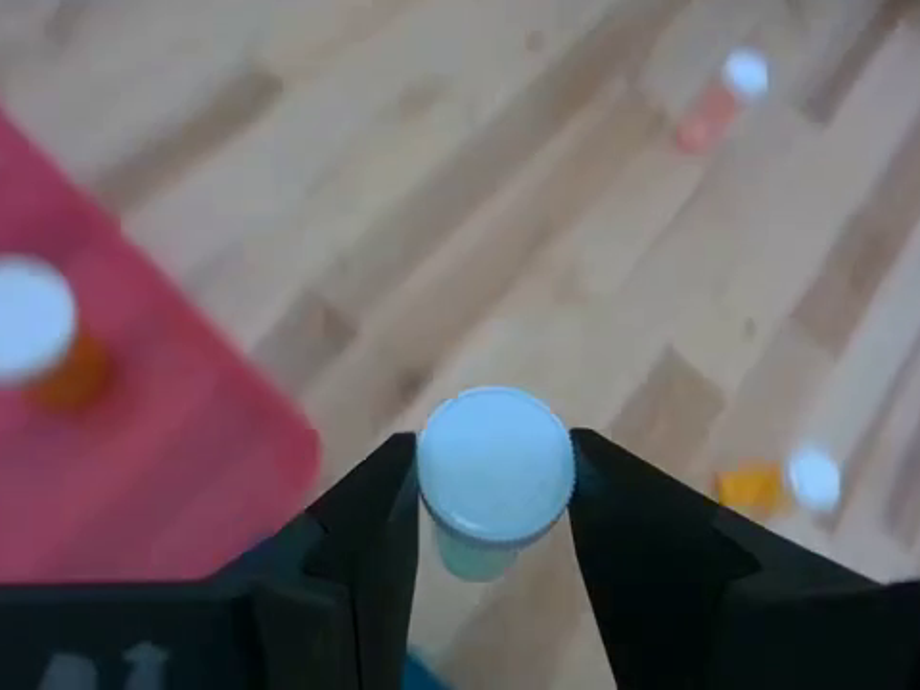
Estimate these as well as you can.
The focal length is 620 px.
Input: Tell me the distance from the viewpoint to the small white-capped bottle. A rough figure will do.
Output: It's about 9 centimetres away.
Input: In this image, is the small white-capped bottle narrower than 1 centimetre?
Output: No.
